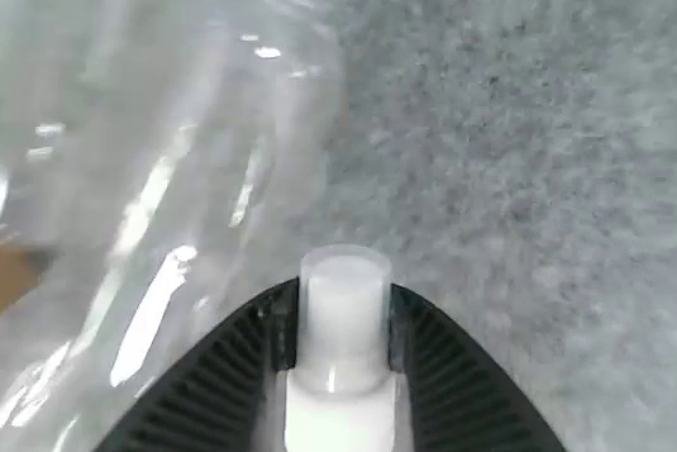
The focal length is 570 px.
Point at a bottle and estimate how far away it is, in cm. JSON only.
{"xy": [219, 115], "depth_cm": 15.3}
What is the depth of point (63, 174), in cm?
15.9
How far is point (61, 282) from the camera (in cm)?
17.0
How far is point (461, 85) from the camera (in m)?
0.150
